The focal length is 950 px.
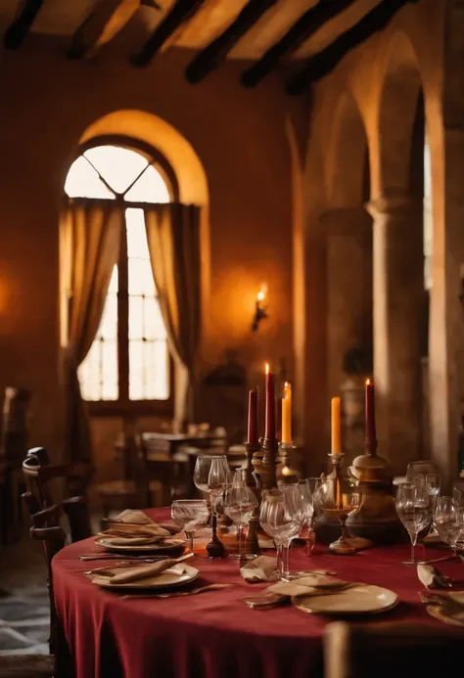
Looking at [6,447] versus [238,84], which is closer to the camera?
[6,447]

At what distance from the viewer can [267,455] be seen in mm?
2951

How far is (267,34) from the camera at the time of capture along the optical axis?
8984 millimetres

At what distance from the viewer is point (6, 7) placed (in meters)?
8.29

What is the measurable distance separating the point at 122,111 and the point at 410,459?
432cm

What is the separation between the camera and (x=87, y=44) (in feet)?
29.2

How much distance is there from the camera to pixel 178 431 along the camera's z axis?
9.34 metres

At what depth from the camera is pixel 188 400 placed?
9.53 m

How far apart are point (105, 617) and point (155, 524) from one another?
916 mm

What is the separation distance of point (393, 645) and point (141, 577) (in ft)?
4.28

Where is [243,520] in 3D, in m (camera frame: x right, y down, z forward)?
(0.03, 0.50, 2.63)

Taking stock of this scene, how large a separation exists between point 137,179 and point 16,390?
125 inches

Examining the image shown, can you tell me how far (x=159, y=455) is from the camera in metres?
8.53

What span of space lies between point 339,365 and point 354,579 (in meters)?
7.19

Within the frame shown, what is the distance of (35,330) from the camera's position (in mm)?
8930

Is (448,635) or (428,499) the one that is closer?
(448,635)

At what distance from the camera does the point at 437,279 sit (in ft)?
22.6

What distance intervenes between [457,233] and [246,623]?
528 cm

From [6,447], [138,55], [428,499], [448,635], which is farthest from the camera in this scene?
[138,55]

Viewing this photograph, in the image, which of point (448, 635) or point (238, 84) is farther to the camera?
point (238, 84)

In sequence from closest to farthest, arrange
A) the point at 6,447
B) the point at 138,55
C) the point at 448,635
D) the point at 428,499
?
the point at 448,635
the point at 428,499
the point at 6,447
the point at 138,55

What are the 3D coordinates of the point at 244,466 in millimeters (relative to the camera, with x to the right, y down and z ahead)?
(38, 397, 2965)

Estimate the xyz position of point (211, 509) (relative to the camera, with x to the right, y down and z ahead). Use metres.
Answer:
(-0.06, 0.50, 2.81)
